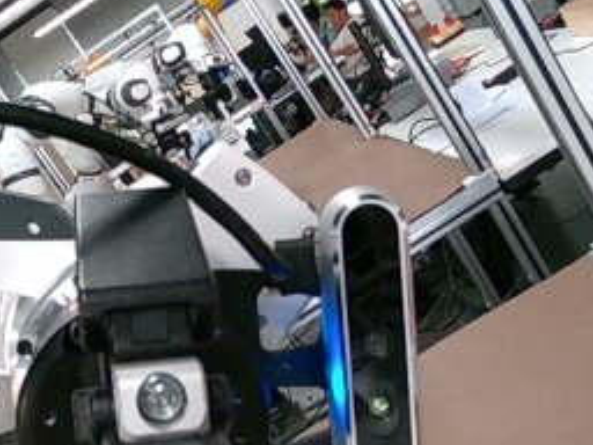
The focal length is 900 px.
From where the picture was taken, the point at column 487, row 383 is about 110 cm away.
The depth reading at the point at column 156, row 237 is 19 cm.
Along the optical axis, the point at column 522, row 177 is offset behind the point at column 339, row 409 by 171 cm.
